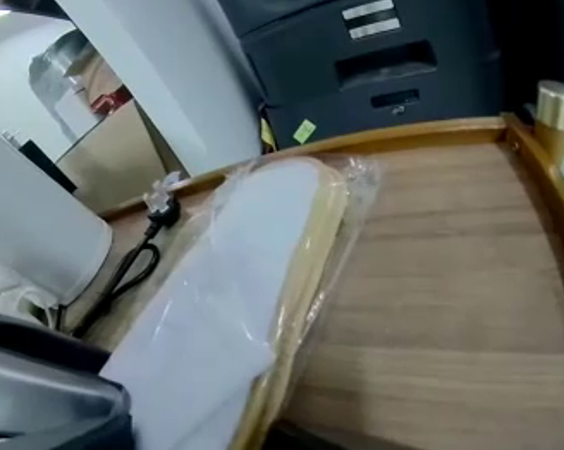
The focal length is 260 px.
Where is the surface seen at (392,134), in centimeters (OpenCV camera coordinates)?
(8.0, -6.6, 19.5)

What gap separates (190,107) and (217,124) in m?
0.110

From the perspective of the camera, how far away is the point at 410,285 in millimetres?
123

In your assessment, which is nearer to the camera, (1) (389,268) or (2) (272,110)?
(1) (389,268)

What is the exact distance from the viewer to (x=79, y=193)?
725 mm

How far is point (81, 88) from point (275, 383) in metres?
1.449

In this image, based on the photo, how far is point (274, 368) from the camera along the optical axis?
84mm

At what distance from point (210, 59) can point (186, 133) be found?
0.288 metres

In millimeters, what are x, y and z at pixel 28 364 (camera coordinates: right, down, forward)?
(-103, 53, 63)

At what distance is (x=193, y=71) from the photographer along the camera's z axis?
0.633 metres

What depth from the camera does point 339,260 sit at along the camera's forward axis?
14.7cm

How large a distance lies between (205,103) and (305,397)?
2.341ft

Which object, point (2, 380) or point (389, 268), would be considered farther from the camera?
point (389, 268)

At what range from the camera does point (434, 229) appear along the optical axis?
0.463ft

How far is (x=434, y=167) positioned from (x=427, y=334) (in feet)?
0.370

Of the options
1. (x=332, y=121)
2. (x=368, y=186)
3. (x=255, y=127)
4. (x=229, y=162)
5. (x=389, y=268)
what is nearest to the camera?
(x=389, y=268)

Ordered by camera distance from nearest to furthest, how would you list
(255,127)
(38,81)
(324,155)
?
(324,155), (255,127), (38,81)

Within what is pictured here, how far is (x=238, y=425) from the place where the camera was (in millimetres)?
69

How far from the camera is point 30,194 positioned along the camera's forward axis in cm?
20.2

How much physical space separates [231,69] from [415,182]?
842mm

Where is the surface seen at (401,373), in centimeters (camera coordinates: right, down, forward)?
(5.2, 5.7, 9.5)

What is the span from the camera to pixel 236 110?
812 millimetres
